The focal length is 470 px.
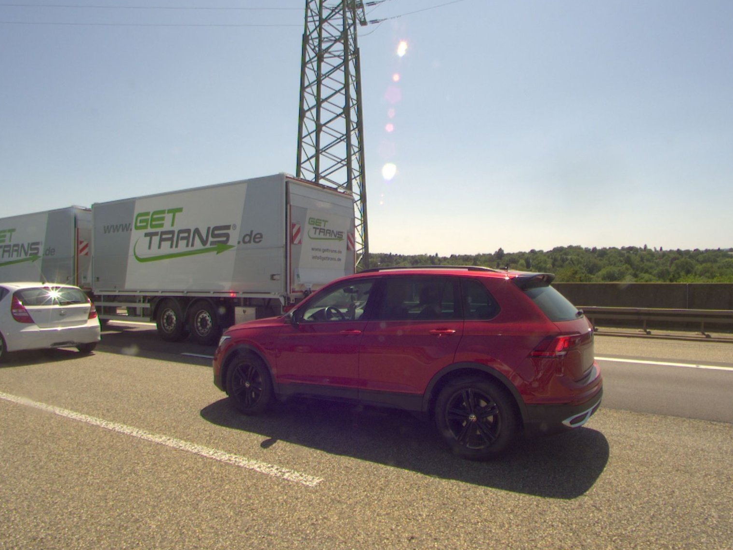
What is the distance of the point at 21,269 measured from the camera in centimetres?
1593

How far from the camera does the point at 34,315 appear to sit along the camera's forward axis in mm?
8983

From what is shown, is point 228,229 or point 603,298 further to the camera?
point 603,298

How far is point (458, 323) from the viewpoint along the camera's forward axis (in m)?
4.16

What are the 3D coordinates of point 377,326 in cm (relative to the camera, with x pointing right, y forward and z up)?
(11, 453, -47)

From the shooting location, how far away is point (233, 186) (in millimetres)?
10625

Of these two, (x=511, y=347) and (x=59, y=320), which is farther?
(x=59, y=320)

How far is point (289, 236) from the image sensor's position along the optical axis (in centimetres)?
980

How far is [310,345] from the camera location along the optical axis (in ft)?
16.0

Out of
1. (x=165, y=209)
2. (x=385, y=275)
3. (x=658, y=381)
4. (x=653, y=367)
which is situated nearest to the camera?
(x=385, y=275)

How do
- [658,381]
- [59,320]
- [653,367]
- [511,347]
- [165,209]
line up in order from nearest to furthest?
[511,347]
[658,381]
[653,367]
[59,320]
[165,209]

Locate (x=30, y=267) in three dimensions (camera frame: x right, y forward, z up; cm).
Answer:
(-1109, 1563, 23)

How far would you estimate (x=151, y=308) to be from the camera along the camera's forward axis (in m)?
14.5

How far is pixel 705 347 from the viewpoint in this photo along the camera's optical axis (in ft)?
36.8

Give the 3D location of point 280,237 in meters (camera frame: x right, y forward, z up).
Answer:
(-1.72, 9.48, 0.71)

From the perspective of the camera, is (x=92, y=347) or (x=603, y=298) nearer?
(x=92, y=347)

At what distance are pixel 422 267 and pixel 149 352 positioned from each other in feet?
25.6

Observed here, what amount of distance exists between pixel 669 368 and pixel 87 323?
36.8ft

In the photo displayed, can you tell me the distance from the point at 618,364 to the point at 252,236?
7.78m

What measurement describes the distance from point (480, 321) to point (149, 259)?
35.0 feet

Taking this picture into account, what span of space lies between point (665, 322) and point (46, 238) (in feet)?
62.5

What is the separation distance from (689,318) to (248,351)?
1198cm

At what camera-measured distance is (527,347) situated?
3.84 m
